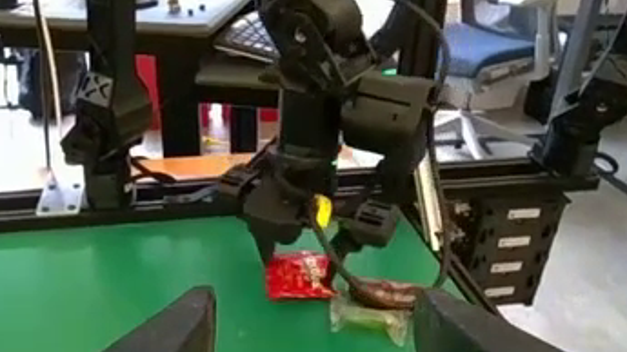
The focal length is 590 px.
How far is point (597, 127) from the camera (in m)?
0.730
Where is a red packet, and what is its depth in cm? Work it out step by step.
Pixel: (295, 273)
Opposite edges: (266, 275), (324, 275)
Span in the image = 324 - 266 = 58 px
Real span: about 5.8 cm
Depth = focal length * real span / span in the image = 590 * 5.8 / 58 = 59.0 cm
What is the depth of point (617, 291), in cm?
191.0
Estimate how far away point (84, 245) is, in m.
0.655
